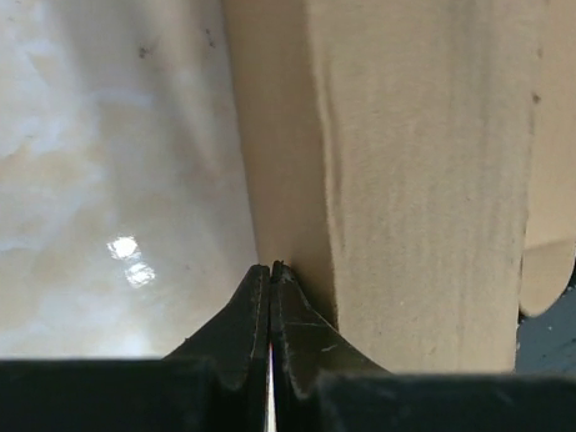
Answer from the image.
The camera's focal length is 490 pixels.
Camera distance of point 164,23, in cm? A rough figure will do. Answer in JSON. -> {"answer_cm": 16}
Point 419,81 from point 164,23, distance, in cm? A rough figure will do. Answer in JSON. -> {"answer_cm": 10}
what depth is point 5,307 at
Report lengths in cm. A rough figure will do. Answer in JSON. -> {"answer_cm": 17}
